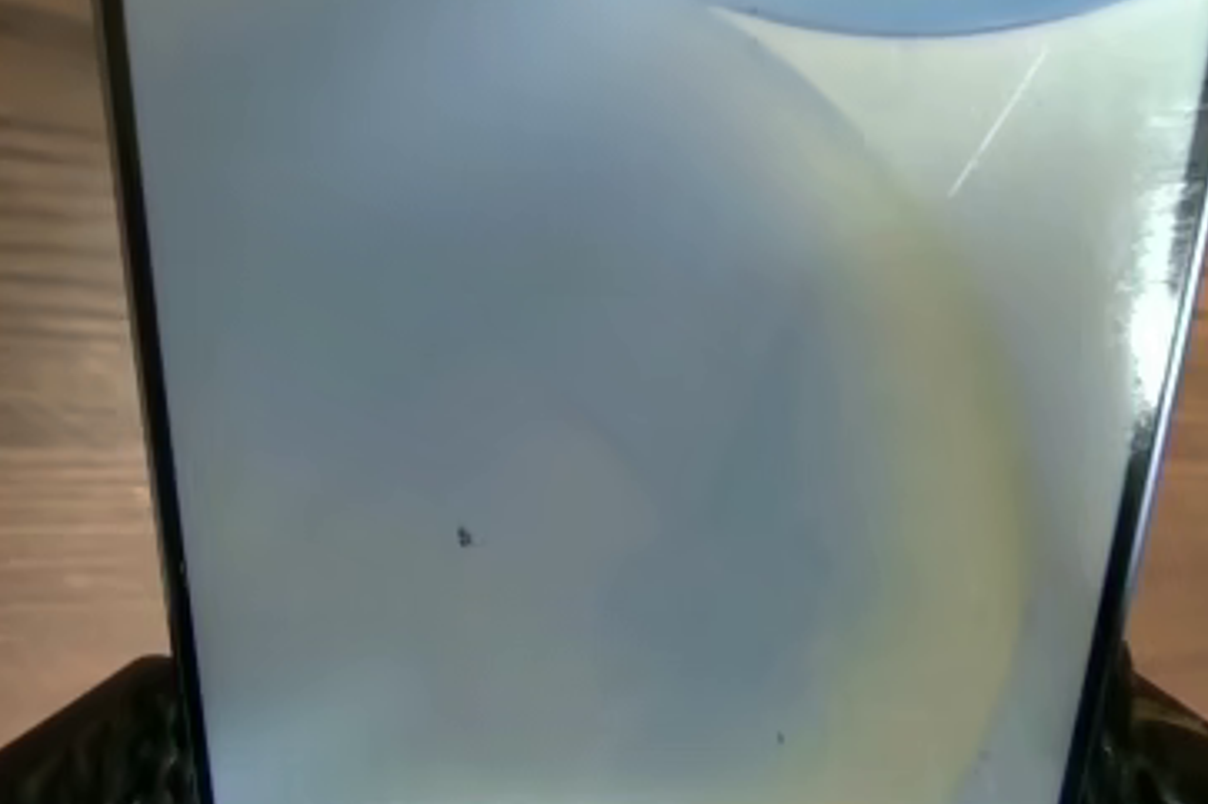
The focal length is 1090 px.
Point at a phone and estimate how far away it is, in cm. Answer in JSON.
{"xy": [675, 51], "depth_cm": 6.9}
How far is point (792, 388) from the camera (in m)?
0.077
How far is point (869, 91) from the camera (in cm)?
7.0
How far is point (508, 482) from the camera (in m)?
0.079
